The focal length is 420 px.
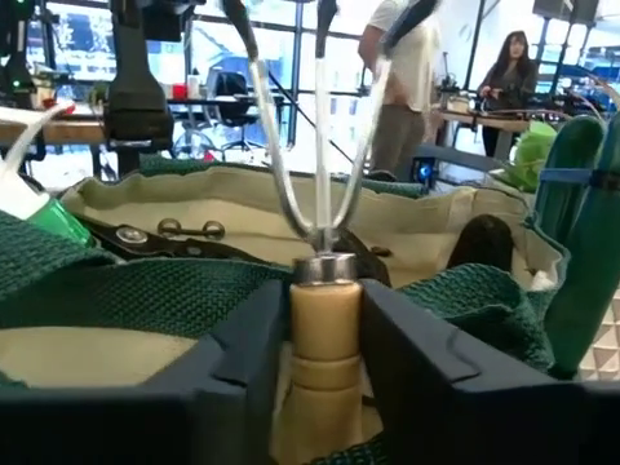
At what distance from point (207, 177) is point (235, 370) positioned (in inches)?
4.64

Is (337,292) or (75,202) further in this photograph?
(75,202)

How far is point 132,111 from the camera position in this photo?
51.4 cm

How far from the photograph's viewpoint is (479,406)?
5.6 cm

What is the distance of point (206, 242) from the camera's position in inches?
6.11

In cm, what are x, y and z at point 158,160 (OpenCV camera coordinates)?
(-6.0, -2.9, 16.3)

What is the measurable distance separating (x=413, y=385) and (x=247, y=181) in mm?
116

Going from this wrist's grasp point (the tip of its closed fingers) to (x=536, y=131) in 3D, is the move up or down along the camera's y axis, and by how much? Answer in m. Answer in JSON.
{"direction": "up", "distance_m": 0.093}

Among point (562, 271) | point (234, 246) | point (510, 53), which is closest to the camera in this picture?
point (562, 271)

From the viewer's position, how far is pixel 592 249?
0.13 meters

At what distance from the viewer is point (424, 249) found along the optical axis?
184 millimetres

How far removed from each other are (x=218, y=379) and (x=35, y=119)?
0.309 feet

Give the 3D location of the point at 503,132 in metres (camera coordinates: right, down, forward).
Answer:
(1.398, -0.728, 3.117)

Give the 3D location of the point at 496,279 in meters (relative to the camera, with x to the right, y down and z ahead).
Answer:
(0.049, 0.012, 0.113)

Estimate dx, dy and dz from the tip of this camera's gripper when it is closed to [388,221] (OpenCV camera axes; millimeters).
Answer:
(28, -23, 66)

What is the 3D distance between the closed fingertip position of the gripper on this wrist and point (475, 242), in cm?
8.8

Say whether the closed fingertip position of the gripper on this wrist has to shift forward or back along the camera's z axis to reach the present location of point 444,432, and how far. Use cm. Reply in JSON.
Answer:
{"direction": "back", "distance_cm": 4.6}

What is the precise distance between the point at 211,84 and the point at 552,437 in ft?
13.56

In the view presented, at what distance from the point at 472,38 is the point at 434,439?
3.98 meters

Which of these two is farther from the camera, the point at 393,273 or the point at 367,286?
the point at 393,273

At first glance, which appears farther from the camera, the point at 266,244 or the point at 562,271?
the point at 266,244

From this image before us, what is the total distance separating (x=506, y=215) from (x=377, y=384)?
107mm

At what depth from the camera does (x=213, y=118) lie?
359.2cm

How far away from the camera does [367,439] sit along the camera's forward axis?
9.9cm

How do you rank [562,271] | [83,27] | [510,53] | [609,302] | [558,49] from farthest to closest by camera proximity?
[558,49] > [510,53] > [83,27] > [609,302] > [562,271]

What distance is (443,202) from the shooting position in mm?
175

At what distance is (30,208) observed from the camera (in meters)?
0.11
